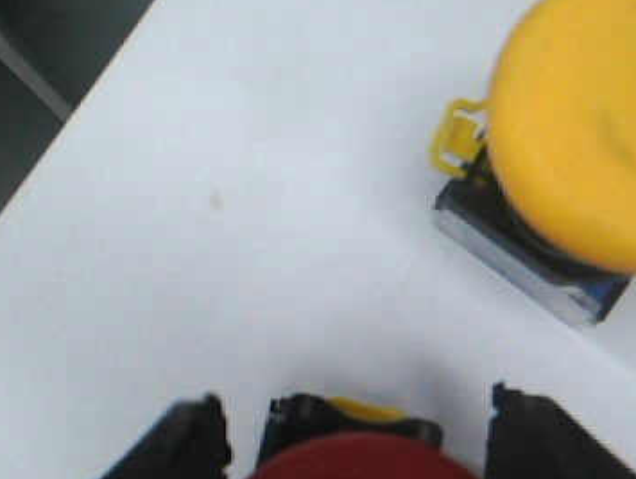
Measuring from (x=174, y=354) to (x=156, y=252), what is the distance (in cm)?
2.1

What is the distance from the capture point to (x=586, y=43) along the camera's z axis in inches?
4.03

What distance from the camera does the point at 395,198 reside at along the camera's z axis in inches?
6.98

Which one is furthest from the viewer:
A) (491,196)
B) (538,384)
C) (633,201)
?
(538,384)

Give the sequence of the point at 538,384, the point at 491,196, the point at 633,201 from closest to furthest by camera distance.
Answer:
the point at 633,201 → the point at 491,196 → the point at 538,384

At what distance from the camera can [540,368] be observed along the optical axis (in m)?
0.17

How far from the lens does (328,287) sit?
0.575 ft

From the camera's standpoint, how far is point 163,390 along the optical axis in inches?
6.87

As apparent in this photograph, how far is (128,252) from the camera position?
0.589 ft

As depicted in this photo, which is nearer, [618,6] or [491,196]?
[618,6]

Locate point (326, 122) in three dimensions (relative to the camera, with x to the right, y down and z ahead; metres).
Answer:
(0.002, -0.024, 0.181)

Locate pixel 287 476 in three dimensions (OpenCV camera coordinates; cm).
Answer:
(-0.3, 2.7, 9.9)

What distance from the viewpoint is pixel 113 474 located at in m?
0.10

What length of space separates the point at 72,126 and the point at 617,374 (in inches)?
4.74

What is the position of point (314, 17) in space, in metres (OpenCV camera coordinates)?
(-0.001, -0.046, 0.185)

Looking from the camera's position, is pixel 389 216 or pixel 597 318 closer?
pixel 597 318

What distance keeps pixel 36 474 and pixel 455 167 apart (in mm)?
101

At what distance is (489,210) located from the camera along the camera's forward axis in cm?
14.5

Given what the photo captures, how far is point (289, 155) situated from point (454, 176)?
0.05m

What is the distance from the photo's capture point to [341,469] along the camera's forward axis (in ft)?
0.32

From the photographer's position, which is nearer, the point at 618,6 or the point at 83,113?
the point at 618,6

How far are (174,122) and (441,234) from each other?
5.9 centimetres

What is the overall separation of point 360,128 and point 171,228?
44 mm
